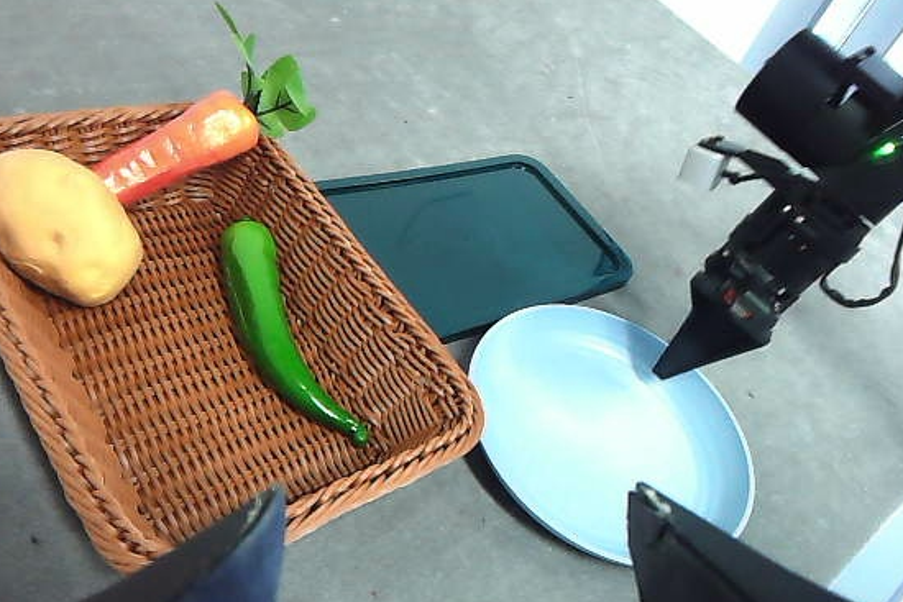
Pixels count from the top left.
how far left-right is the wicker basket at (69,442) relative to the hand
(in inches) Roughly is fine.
Left 6 inches
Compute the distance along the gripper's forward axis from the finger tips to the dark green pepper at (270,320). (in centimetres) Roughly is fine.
About 28 centimetres
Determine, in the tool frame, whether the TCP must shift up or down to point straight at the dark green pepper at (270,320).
Down
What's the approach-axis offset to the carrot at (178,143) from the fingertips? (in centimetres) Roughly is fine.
About 34 centimetres
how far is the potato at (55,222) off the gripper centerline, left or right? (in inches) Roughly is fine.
Left 8 inches
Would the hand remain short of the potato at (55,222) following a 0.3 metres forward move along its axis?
No
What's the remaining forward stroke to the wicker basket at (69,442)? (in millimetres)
About 159 millimetres
